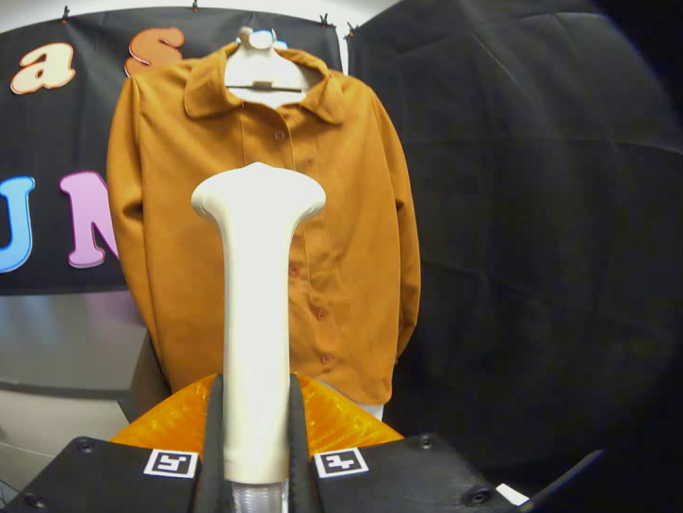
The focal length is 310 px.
Find a brown button-up shirt and give the pixel.
=> (356, 203)
Depth of the spot at pixel (461, 130) from the viewer? I need it in cm. Roughly is fine. Spell it out.
=> Seventy-five centimetres
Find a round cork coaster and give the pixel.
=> No round cork coaster in this image
camera to the spot at pixel (429, 184) distance pls
I need it in cm. Roughly is fine. Spell it out.
=> Eighty-nine centimetres
